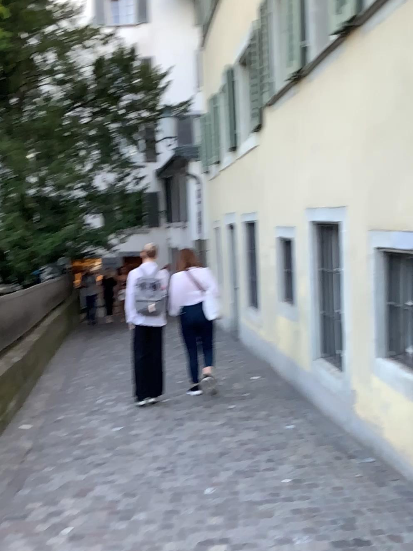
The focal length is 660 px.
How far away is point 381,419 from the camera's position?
15.3ft

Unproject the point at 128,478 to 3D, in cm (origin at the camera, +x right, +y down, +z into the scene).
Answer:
(-56, 145, 468)

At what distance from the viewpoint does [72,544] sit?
362 cm

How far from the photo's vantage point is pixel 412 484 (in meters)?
4.11

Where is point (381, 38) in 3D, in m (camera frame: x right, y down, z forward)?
(1.14, -1.54, 4.39)

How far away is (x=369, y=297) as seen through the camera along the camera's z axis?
15.8ft

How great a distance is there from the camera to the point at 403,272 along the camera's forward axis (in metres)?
4.35

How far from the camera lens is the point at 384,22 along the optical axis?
169 inches

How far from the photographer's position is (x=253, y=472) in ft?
15.2

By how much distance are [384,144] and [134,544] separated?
2.91m

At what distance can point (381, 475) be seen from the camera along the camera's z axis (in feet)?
14.2

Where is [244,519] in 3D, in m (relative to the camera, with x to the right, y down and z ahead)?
(0.22, 1.41, 3.79)

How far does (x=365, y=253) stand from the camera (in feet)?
15.7
